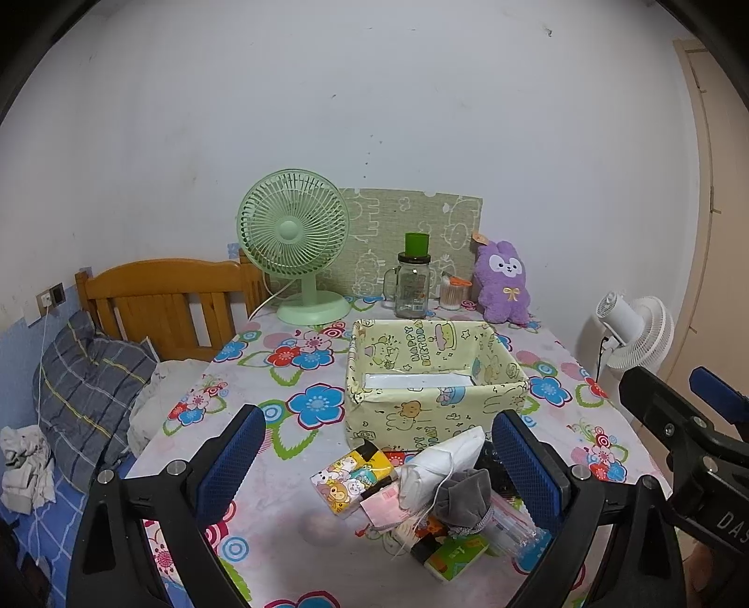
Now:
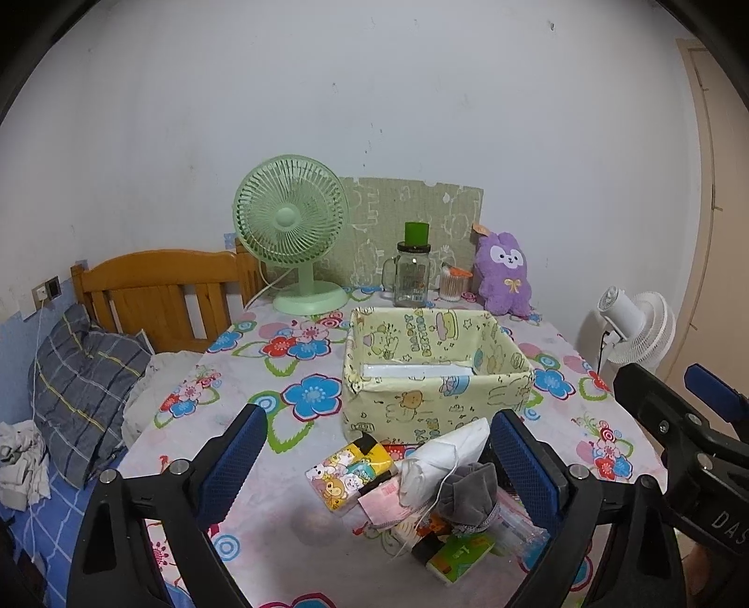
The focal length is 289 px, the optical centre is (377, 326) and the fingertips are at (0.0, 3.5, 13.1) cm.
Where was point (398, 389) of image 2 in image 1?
[397, 400]
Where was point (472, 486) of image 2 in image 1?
[466, 490]
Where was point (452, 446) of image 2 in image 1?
[448, 453]
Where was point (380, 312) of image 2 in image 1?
[381, 324]
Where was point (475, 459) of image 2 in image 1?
[471, 465]
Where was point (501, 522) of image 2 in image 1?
[495, 525]
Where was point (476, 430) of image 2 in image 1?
[471, 437]
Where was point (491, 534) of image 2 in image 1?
[486, 536]
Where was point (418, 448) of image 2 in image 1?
[417, 455]
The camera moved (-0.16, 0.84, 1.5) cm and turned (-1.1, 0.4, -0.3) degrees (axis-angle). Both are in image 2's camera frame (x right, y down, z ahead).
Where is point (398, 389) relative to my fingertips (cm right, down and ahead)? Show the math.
Same point in image 1: (397, 400)
Lens distortion: small
With the camera's turn undone = (397, 400) rotated by (1.1, -0.4, 0.3) degrees = (395, 394)
Disparity in y = 394 - 389 = 5 px, too small to triangulate
Estimated depth ~ 24.8 cm
Right of the camera = (x - centre x) * depth / focal length = (398 - 377) * 24.8 / 289 = 1.8 cm
Down from the camera = (y - centre y) * depth / focal length = (389 - 326) * 24.8 / 289 = 5.4 cm
Offset = (right, down, depth) - fingertips = (1.8, 5.4, 24.8) - (0.0, 3.5, 13.1) = (1.8, 1.9, 11.7) cm
Would the fingertips close on that exact spot? no
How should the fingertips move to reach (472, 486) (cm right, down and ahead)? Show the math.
Same point in image 1: (466, 490)
Lens distortion: large, but it has little effect on this depth
With the camera's turn undone = (466, 490) rotated by (1.1, -0.4, 0.3) degrees = (462, 483)
Disparity in x = 462 - 472 = -10 px
Pixels from centre = 462 - 377 = 85 px
Depth = (focal length * move right - pixels from centre * move ahead) / disparity = (289 * (-0.16) - 85 * 1.5) / (-10) = (-46.24 - 127.5) / (-10) = -173.74 / (-10) = 17.4 cm
Right of the camera ~ 6.7 cm
Down from the camera ~ 11.3 cm
Offset = (right, down, depth) - fingertips = (6.7, 11.3, 17.4) - (0.0, 3.5, 13.1) = (6.7, 7.8, 4.3) cm
Would the fingertips close on that exact spot? no
